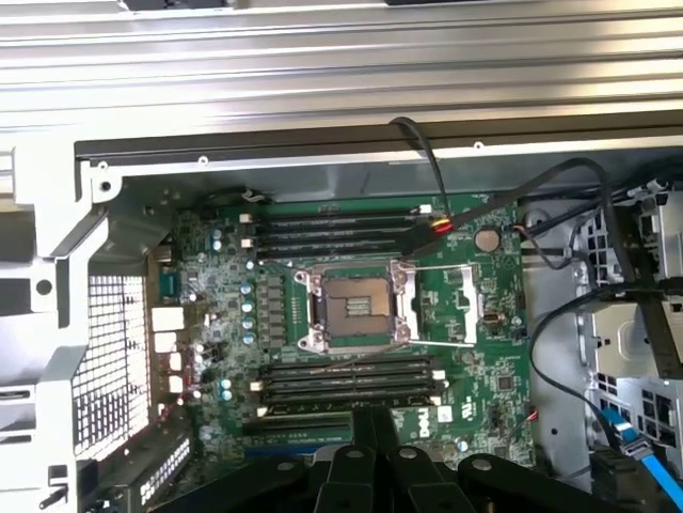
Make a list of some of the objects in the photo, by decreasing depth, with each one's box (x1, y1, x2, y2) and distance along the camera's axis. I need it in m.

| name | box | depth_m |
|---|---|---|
| black power cable | [512, 216, 598, 290] | 0.372 |
| green motherboard | [161, 197, 534, 468] | 0.356 |
| blue cable | [603, 408, 683, 511] | 0.246 |
| black power cable | [390, 116, 452, 219] | 0.205 |

